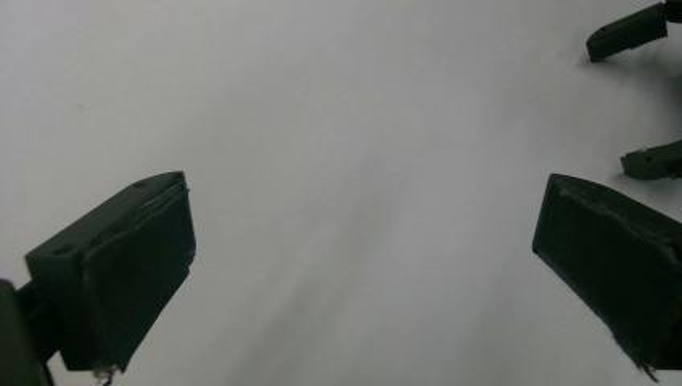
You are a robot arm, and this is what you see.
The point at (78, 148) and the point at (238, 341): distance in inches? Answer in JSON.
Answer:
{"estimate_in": 5.8}
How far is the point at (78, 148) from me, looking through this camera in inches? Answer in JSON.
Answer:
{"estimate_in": 8.0}
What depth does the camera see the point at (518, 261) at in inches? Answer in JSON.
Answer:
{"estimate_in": 7.3}
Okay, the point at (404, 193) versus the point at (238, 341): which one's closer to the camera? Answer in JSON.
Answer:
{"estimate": "point at (238, 341)"}
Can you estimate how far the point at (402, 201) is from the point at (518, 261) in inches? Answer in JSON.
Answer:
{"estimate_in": 2.7}
